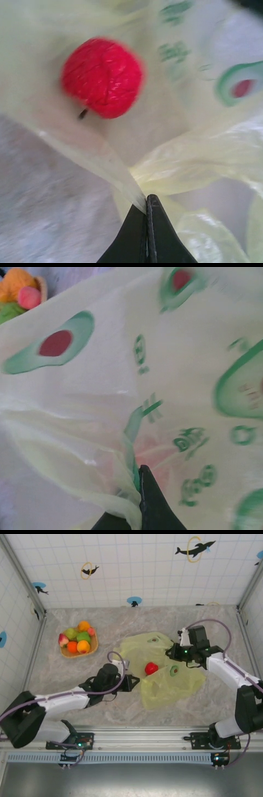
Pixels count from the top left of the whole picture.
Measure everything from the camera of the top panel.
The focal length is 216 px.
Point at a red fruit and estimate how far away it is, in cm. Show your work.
Pixel: (102, 77)
Opposite edges: (71, 53), (134, 101)
Apparent size = √((134 - 71)² + (101 - 53)²) = 79 px
True size ≈ 6.2 cm
Distance from the camera = focal length · true size / apparent size = 216 · 6.2 / 79 = 17.0 cm
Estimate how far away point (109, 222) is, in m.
0.195
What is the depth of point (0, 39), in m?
0.170
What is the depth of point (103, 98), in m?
0.162
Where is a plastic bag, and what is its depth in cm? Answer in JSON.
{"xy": [232, 164], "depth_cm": 31.9}
